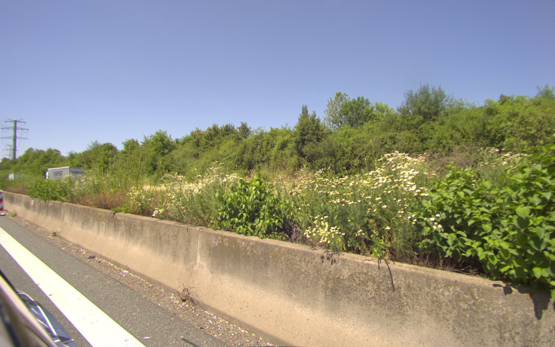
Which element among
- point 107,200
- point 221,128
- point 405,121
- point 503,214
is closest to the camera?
point 503,214

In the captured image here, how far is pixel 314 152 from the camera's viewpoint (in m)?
27.4

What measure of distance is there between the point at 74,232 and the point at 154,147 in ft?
184

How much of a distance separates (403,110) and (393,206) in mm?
27659

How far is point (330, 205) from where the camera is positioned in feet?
11.9

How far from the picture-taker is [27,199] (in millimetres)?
10768

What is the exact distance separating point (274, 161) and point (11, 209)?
26019 mm

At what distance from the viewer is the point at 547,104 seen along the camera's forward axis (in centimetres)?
2033

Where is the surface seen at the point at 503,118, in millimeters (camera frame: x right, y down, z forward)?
(17645, -3980, 22073)

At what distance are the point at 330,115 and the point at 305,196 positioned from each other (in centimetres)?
4028

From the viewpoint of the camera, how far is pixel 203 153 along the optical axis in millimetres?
46692

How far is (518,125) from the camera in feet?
66.7

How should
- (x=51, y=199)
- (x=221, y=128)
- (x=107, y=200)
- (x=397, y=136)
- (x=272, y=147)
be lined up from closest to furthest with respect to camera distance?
(x=107, y=200) → (x=51, y=199) → (x=397, y=136) → (x=272, y=147) → (x=221, y=128)

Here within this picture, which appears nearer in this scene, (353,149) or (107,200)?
(107,200)

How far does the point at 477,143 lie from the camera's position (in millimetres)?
22225

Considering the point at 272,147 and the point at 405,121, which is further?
the point at 272,147

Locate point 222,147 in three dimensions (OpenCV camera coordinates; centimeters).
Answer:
(-707, -333, 4039)

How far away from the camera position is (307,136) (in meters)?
32.7

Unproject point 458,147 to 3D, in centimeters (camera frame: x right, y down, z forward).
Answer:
(1474, -191, 2301)

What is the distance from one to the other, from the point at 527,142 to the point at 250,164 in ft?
88.6

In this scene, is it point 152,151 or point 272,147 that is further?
point 152,151

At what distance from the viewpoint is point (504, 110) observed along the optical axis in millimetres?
22657

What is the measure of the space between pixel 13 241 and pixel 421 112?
2974cm
